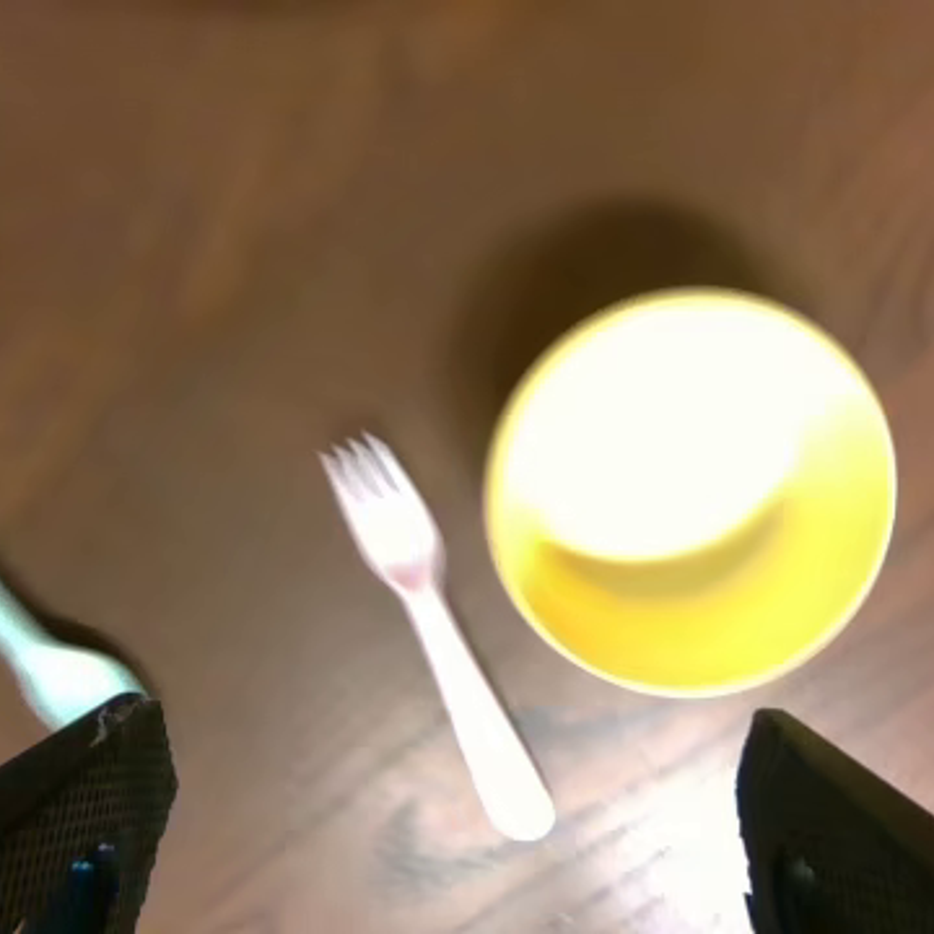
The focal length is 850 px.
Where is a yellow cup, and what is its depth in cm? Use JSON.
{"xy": [691, 468], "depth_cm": 28.3}
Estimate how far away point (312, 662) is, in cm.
30.4
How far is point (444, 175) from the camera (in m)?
0.273
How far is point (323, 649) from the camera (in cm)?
30.2
